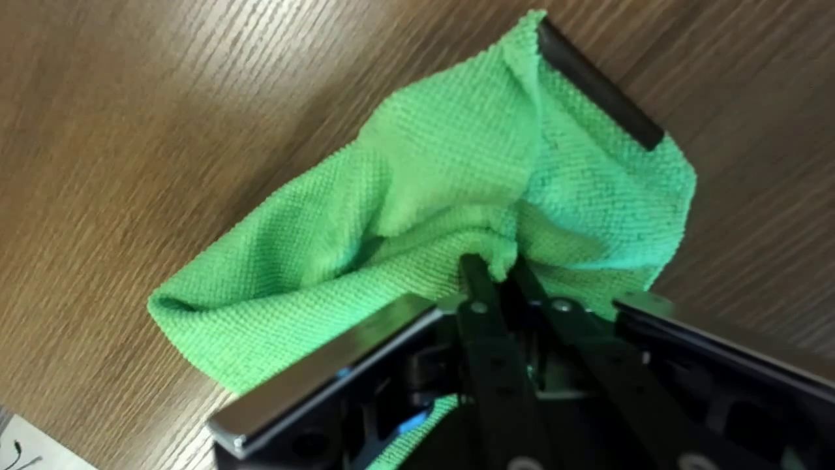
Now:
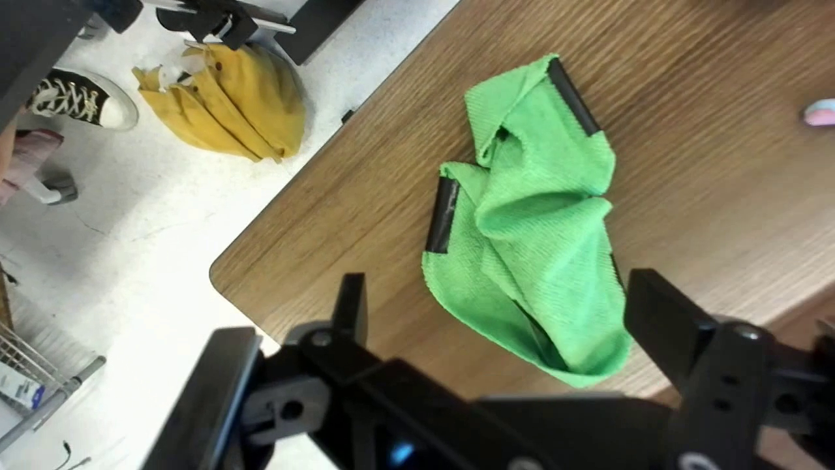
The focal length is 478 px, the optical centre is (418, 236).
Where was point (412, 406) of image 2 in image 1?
on the gripper
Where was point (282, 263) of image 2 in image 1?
out of view
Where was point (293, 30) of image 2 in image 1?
out of view
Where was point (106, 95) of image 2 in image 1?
out of view
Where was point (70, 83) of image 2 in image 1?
out of view
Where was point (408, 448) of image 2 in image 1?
on the gripper
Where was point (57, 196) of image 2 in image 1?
out of view
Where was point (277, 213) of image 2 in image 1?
out of view
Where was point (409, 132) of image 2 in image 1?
out of view
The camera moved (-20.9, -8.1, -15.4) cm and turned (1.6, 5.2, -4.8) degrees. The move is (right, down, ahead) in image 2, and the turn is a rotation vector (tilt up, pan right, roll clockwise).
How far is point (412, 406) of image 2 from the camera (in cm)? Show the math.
Match in image 1: it moves with the camera, so can't triangulate
Depth ≈ 8.4 cm
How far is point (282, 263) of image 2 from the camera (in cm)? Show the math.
Match in image 1: out of view, so can't triangulate
Depth ≈ 34.2 cm
